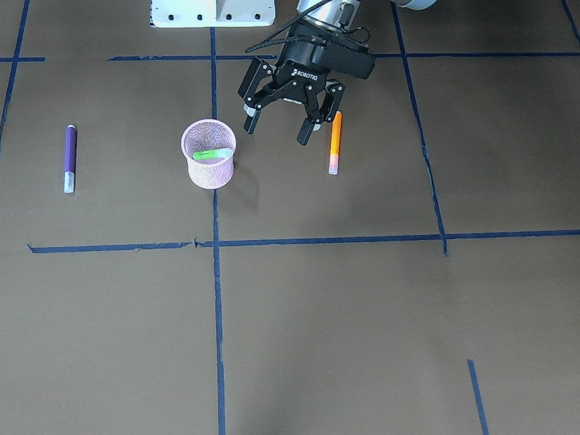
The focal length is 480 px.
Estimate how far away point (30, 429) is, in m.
0.706
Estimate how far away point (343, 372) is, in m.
0.756
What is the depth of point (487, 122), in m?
0.962
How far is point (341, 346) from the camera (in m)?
0.773
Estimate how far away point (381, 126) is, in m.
0.952
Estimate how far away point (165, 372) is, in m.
0.748
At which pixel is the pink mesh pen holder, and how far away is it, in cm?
(207, 144), 89.6 cm
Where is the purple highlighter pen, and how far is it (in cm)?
(71, 131), 90.2 cm
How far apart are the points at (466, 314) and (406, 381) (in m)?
0.155
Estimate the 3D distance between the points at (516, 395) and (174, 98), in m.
0.777
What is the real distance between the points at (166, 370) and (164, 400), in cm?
4.3
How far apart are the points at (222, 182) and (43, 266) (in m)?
0.334
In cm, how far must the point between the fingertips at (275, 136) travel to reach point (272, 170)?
18.2
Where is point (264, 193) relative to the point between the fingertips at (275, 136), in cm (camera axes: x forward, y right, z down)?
16.4, -1.2, 8.6
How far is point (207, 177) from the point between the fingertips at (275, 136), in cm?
18.6
